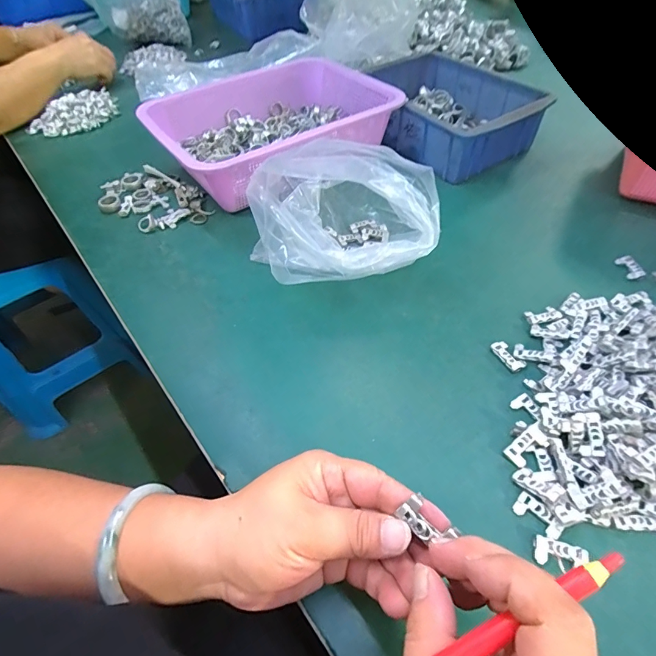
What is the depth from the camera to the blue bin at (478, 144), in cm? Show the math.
Opposite edges: (371, 72), (537, 134)
Physical size across the line of sight ≈ 25.9 cm
Apparent size = √((537 − 371)² + (134 − 72)²) = 177 px
Focal length ≈ 400 px
Depth = focal length × physical size / apparent size = 400 × 25.9 / 177 = 58.5 cm
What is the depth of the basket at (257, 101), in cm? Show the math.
Opposite edges: (177, 160), (405, 94)
Physical size across the line of sight ≈ 33.3 cm
Apparent size = √((405 − 177)² + (160 − 94)²) = 237 px
Depth = focal length × physical size / apparent size = 400 × 33.3 / 237 = 56.2 cm
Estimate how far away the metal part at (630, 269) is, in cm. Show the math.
Opposite edges: (621, 256), (639, 279)
Physical size across the line of sight ≈ 3.0 cm
Apparent size = √((639 − 621)² + (279 − 256)²) = 29 px
Depth = focal length × physical size / apparent size = 400 × 3.0 / 29 = 41.4 cm
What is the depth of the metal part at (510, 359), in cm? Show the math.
Opposite edges: (492, 342), (520, 370)
Physical size across the line of sight ≈ 3.4 cm
Apparent size = √((520 − 492)² + (370 − 342)²) = 40 px
Depth = focal length × physical size / apparent size = 400 × 3.4 / 40 = 34.0 cm
